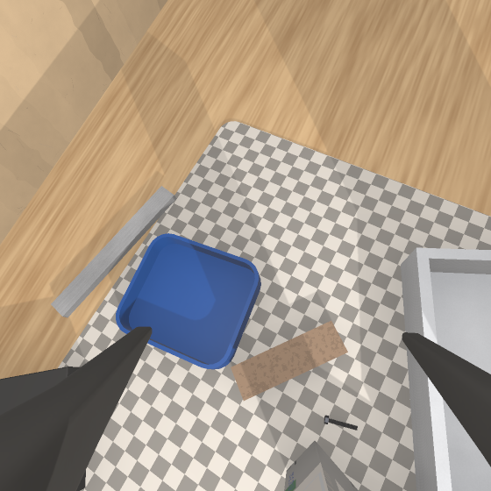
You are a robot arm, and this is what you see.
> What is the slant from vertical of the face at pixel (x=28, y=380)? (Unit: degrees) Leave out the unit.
90
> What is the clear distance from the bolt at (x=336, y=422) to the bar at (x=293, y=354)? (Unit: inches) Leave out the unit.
1
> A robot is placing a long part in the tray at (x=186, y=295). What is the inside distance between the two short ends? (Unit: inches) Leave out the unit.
3
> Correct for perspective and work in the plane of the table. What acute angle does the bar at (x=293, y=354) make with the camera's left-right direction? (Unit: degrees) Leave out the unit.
23
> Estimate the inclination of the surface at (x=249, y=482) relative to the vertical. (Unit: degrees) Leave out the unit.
90
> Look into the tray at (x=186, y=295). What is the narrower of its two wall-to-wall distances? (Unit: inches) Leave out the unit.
3
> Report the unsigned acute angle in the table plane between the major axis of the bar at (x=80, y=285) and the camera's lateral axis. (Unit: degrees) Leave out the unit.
51
